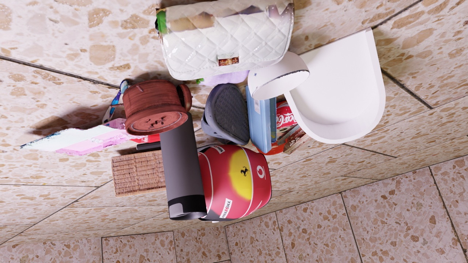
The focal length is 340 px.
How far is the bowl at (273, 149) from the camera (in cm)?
109.6
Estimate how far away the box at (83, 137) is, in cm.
74.4
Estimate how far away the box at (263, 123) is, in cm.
77.7
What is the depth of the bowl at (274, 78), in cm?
61.8
